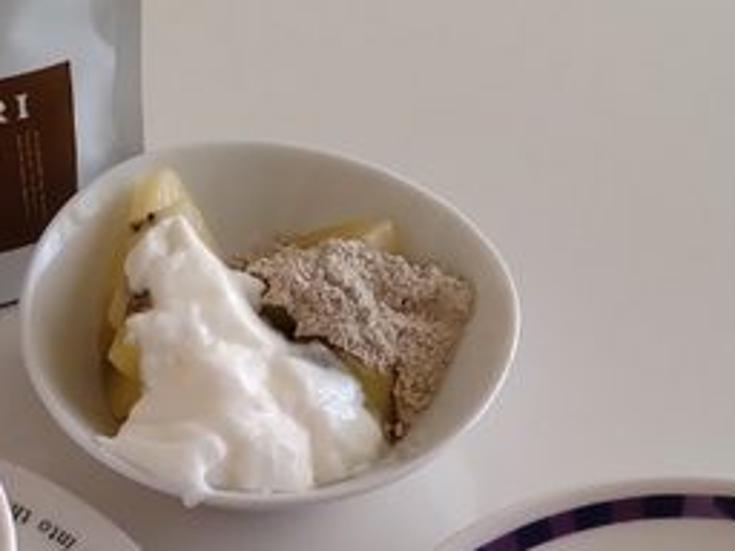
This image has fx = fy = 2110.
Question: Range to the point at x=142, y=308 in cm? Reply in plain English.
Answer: Maybe 47.4 centimetres.

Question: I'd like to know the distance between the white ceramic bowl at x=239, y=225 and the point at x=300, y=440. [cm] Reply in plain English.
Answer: 8.0 centimetres or so.

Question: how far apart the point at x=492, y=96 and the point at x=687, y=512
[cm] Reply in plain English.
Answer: Close to 17.4 centimetres.

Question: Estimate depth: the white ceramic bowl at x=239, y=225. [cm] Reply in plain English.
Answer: It's about 51.6 centimetres away.

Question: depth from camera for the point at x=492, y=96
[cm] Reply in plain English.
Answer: It's 58.6 centimetres away.

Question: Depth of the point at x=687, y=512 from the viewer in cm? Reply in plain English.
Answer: I'd say 45.8 centimetres.

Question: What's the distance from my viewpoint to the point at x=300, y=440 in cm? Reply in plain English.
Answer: The depth is 45.9 centimetres.

